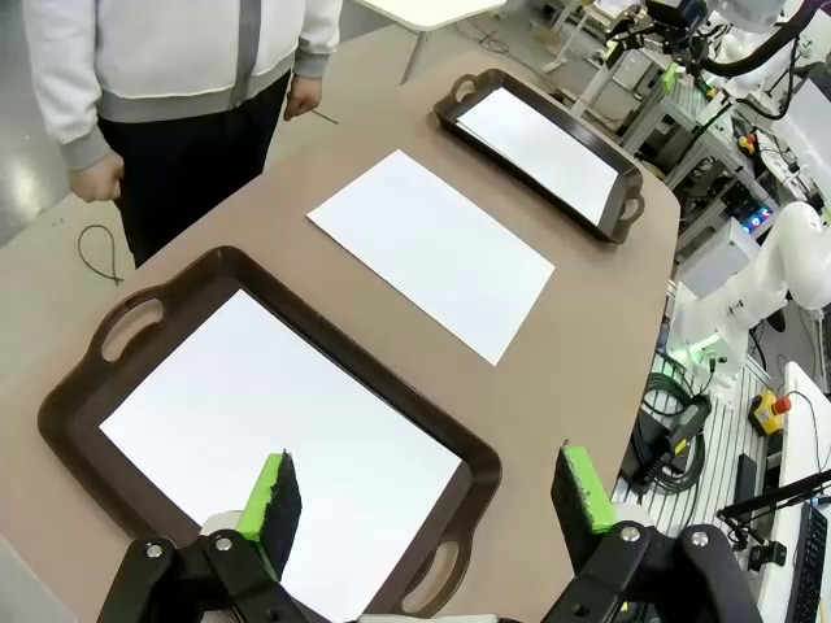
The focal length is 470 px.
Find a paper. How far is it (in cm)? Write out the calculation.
Pixel: (399, 219)
Edge pixels: (352, 182), (524, 316)
Apparent span = sqrt((524 - 352)**2 + (316 - 182)**2) = 218 px
True span ~ 29.3 cm
Distance from the camera = focal length * true span / apparent span = 470 * 29.3 / 218 = 63.2 cm
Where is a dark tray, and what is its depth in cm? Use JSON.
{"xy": [625, 207], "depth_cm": 80.7}
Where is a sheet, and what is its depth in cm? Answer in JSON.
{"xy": [543, 149], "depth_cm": 80.9}
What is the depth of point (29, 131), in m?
1.459
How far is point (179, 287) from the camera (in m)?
0.448
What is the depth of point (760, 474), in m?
0.826
